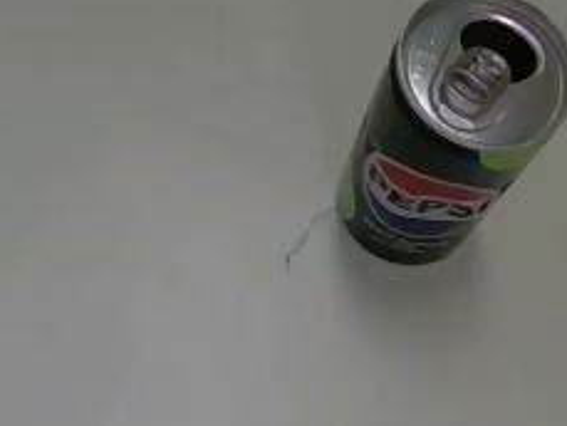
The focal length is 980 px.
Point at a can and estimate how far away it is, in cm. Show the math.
Pixel: (466, 92)
Edges: (378, 92), (524, 165)
Size in the image = √((524 - 378)² + (165 - 92)²) = 163 px
Real size ≈ 4.6 cm
Depth = focal length × real size / size in the image = 980 × 4.6 / 163 = 27.7 cm
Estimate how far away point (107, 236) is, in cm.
34.4
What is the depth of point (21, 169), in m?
0.350
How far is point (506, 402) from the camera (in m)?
0.341
